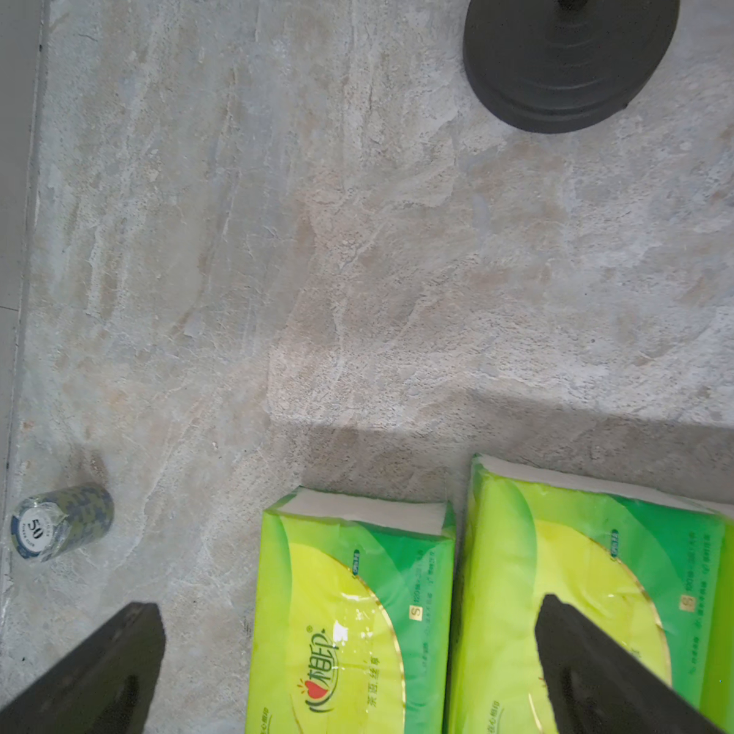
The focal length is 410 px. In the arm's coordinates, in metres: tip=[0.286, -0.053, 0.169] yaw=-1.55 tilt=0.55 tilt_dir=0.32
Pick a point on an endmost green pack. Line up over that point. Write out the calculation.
Endmost green pack: pixel (357, 556)
Going straight down, the gripper lands at: (398, 489)
Gap right in the picture ≈ -0.014 m
Gap up in the picture ≈ -0.018 m
Picture right, in the arm's axes = (cos(yaw), sin(yaw)) = (cos(-1.55), sin(-1.55)) = (0.021, -1.000)
Picture up, in the arm's axes = (-sin(yaw), cos(yaw)) = (1.000, 0.021)
Move = gap right × picture right + gap up × picture up = -0.014 × (0.021, -1.000) + (-0.018) × (1.000, 0.021) = (-0.018, 0.014) m
Goal = tip + move = (0.286, -0.053) + (-0.018, 0.014) = (0.268, -0.039) m
Length of the move = √((-0.018)² + 0.014²) = 0.023 m
Already lined up (within 0.02 m)? 0.023 ≥ 0.02, so no
